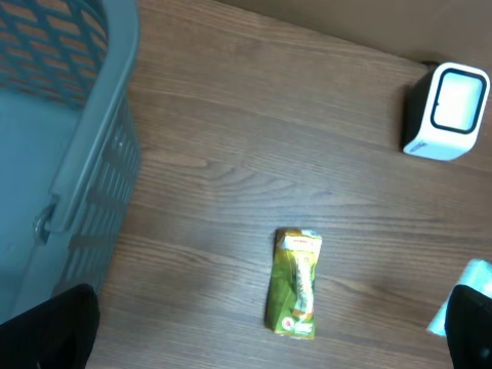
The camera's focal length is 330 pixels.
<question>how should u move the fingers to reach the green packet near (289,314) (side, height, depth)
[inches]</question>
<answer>Right by 1.1 inches; down by 10.0 inches; forward by 9.1 inches</answer>
